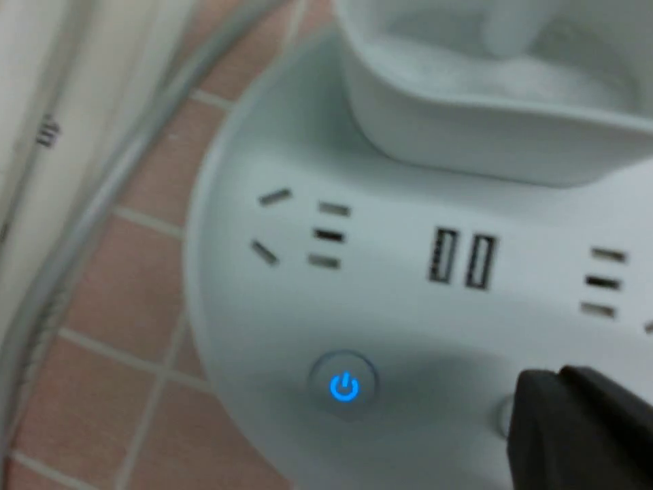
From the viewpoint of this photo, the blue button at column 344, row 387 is 14.1 centimeters away.
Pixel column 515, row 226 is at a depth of 13.9 centimeters.
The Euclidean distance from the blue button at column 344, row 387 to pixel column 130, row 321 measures 7.1 centimeters.
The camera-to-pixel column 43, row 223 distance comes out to 17.5 centimeters.
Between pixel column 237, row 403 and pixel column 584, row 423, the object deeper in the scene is pixel column 237, row 403.
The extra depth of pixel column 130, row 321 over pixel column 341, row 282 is 3.5 centimeters.
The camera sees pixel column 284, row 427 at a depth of 14.5 centimeters.
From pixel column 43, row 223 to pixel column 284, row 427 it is 9.0 centimeters.
